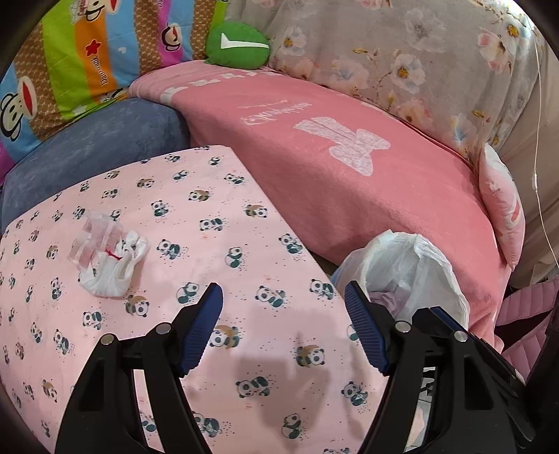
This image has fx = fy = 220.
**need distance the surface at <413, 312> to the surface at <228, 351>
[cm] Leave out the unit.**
41.0

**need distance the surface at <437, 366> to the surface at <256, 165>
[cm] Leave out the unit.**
49.1

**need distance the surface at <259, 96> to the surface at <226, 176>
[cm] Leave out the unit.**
37.2

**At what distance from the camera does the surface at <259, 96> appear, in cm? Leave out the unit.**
57.4

